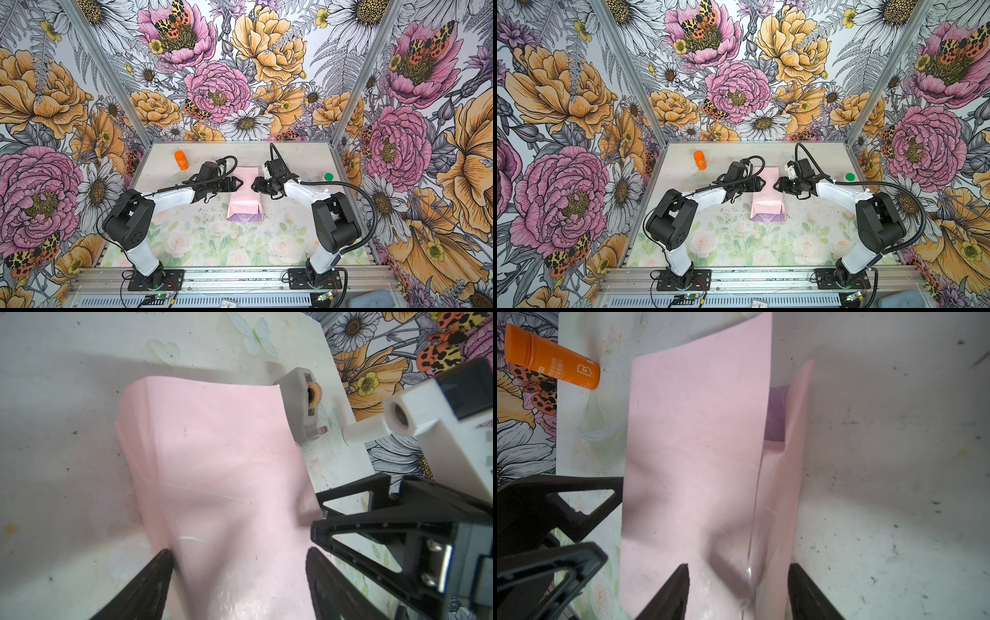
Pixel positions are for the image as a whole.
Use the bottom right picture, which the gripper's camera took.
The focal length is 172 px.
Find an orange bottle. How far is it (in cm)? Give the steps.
Pixel: (551, 363)
Edge pixels: (544, 374), (557, 344)
Size in pixels = √((557 − 544)² + (374 − 344)²) = 33 px
Real size ≈ 5.3 cm
Distance from the camera = focal length × real size / size in pixels = 172 × 5.3 / 33 = 27.6 cm
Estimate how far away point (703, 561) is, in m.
0.104
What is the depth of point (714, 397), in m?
0.097
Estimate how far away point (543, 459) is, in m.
0.505
